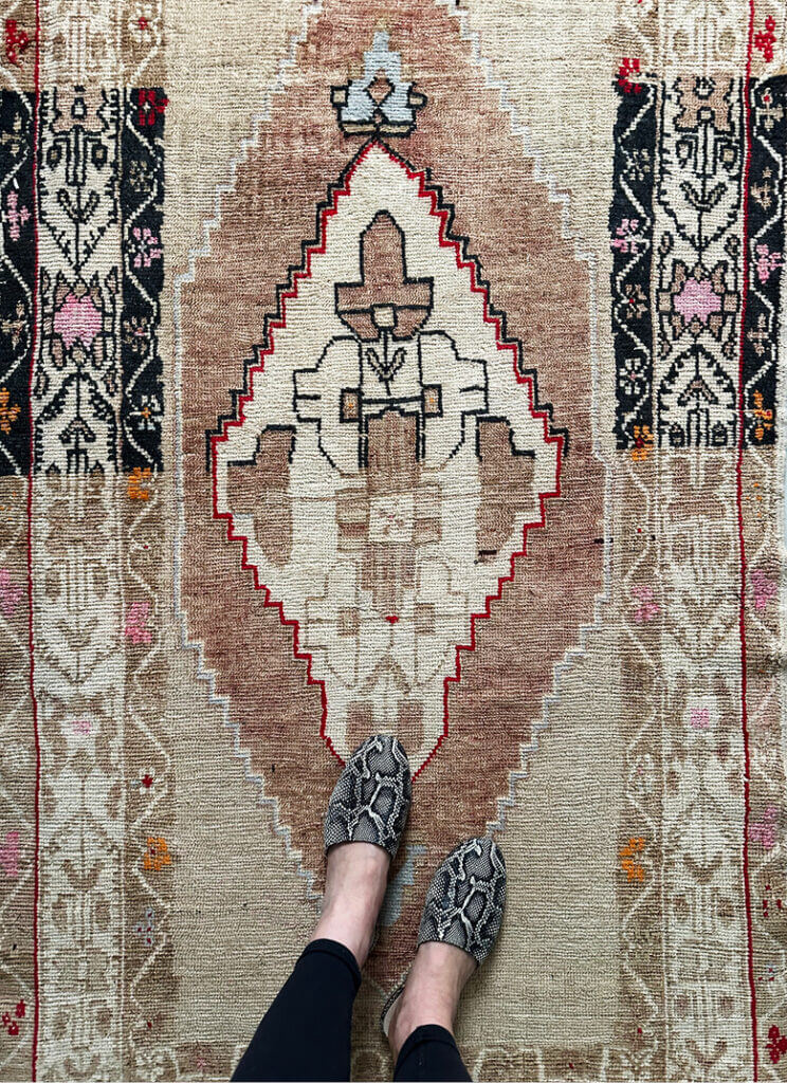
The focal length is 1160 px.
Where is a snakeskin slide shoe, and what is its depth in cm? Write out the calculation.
Location: (462, 905)
Opposite edges: (386, 1035), (495, 843)
Span in the image = sqrt((495 - 386)**2 + (1035 - 843)**2) = 221 px
True span ~ 23.0 cm
Depth = focal length * true span / span in the image = 1160 * 23.0 / 221 = 120.7 cm
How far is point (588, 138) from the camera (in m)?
1.247
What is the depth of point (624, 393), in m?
1.242
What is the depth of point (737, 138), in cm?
124.5
